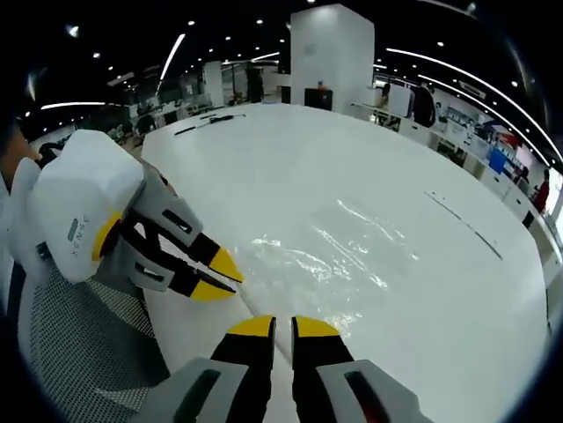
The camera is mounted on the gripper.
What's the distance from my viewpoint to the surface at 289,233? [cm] About 27 cm from the camera.
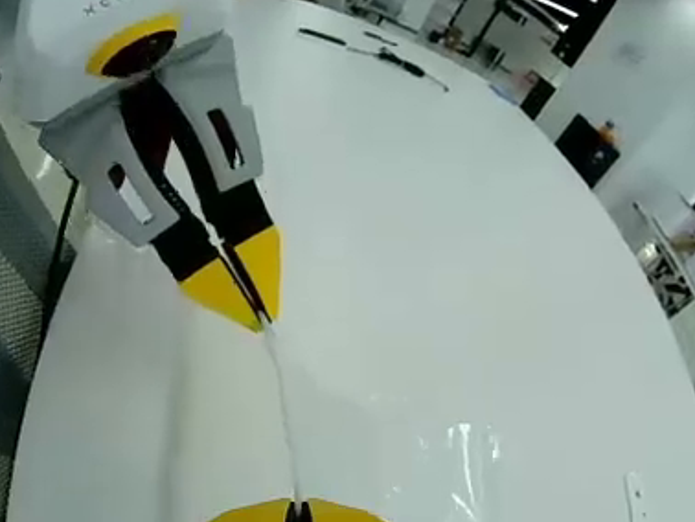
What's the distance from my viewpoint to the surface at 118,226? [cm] About 14 cm from the camera.
